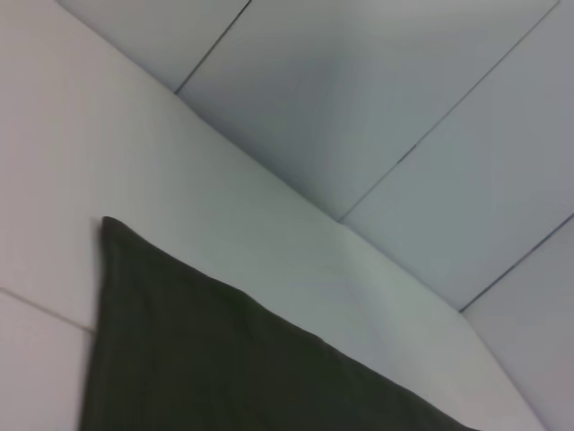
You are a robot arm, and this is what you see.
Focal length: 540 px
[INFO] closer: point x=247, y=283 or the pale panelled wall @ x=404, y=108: Point x=247, y=283
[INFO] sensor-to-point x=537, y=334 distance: 1.04 m
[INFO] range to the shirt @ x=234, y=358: 0.40 m
